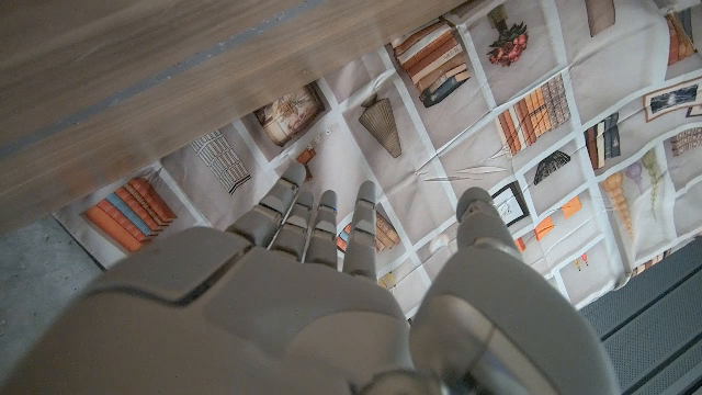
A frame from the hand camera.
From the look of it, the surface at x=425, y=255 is 62.2 centimeters from the camera.
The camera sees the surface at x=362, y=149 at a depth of 55.4 centimeters.
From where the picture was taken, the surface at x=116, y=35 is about 17.4 centimeters away.
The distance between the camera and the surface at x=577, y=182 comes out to 64.0 centimeters.
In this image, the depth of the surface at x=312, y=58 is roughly 39.2 centimeters.
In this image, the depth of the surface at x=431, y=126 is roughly 56.0 centimeters.
